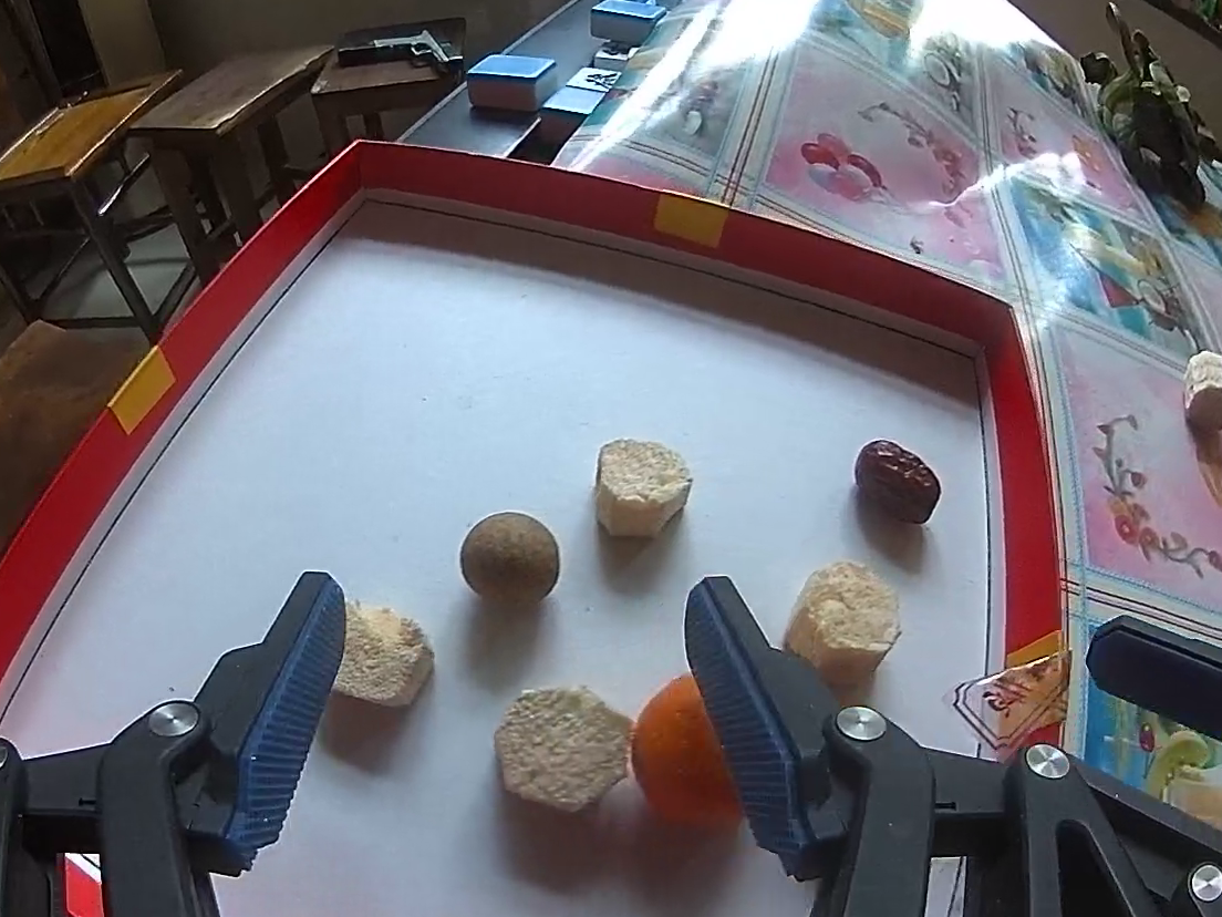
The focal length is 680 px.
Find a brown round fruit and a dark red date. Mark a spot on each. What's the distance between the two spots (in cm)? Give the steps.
Brown round fruit: at (508, 554), depth ~ 14.9 cm
Dark red date: at (899, 482), depth ~ 16.7 cm
Offset across the image ~ 10.9 cm
Depth offset = 16.7 - 14.9 = 1.8 cm
Total distance = sqrt(offset across the image**2 + depth offset**2) = sqrt(10.9**2 + 1.8**2) = 11.0 cm
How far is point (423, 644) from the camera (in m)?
0.14
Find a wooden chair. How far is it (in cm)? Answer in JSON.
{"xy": [69, 147], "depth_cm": 102.4}
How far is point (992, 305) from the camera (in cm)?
19.8
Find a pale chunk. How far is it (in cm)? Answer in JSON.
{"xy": [561, 745], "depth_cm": 12.6}
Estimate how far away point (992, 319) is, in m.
0.20
